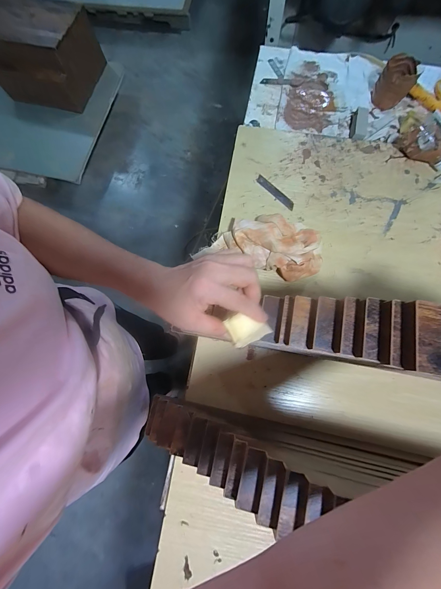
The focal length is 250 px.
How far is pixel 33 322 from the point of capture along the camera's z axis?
0.214m

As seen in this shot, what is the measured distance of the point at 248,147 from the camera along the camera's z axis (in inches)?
20.60

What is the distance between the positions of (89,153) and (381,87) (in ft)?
5.125

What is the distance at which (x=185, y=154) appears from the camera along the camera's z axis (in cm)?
157.3

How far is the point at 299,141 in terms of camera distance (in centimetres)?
52.4

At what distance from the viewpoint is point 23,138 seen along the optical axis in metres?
1.623

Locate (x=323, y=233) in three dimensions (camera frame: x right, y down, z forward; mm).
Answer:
(201, -119, 477)

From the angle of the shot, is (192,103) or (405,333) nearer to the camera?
(405,333)

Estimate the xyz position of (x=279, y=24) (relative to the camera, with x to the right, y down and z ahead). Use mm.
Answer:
(203, -927, 846)

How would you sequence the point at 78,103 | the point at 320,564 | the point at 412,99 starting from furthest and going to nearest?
the point at 78,103, the point at 412,99, the point at 320,564

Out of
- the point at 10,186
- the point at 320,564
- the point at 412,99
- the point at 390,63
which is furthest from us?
the point at 412,99

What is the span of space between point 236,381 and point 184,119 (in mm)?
1747

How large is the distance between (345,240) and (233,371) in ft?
1.075

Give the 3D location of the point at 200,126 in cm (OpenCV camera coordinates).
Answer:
(-12.6, -107.9, 158.1)

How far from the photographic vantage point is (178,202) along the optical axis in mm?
1553

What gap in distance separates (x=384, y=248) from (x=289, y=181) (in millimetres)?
226

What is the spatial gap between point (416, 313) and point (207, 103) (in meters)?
1.899

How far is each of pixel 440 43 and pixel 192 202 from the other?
1.334 meters

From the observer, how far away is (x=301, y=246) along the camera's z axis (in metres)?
0.414

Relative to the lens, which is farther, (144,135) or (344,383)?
(144,135)

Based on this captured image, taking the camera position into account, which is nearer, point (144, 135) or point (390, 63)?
point (390, 63)

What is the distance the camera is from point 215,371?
428 millimetres

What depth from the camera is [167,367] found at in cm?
124.5
